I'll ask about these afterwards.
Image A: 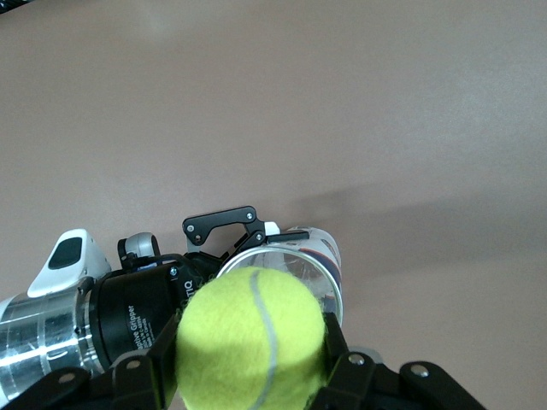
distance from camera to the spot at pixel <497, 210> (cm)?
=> 36.4
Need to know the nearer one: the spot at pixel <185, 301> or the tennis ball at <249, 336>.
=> tennis ball at <249, 336>
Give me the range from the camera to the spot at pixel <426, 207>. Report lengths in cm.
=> 37.8
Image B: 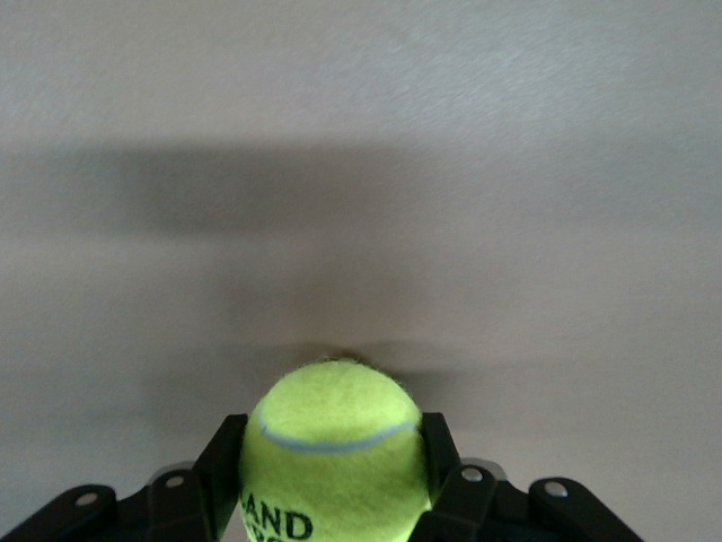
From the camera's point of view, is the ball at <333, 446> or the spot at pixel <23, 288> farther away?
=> spot at pixel <23, 288>
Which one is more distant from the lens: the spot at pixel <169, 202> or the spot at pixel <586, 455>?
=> spot at pixel <586, 455>
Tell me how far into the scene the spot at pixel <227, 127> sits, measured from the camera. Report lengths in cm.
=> 14.3
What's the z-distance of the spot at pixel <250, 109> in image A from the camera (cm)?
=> 40.6
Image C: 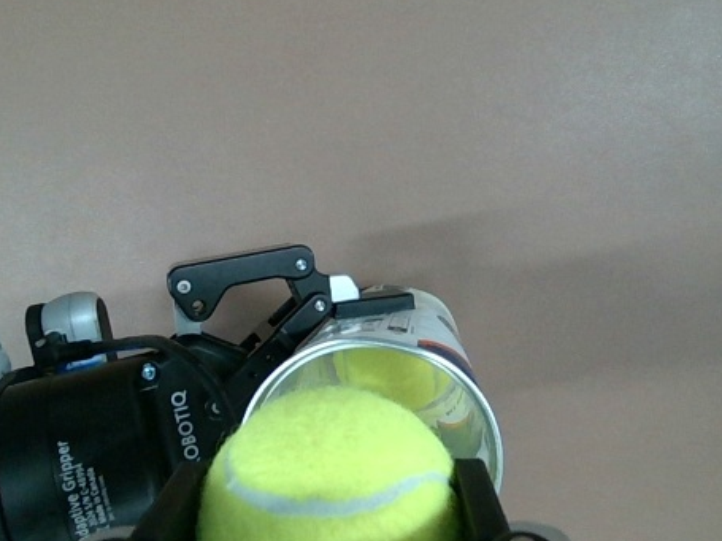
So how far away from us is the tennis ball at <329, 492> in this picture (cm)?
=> 12.6
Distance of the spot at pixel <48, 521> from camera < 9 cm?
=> nope
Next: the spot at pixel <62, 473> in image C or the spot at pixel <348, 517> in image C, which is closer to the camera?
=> spot at pixel <348, 517> in image C
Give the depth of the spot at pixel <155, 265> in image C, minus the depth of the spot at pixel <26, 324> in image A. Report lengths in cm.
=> 19.6
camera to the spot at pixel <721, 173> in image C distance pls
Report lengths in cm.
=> 35.4
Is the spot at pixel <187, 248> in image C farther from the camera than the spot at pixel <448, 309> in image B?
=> yep
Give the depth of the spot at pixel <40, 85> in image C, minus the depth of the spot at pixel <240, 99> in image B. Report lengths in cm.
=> 24.8
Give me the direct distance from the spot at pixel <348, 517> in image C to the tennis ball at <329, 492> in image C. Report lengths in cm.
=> 0.6
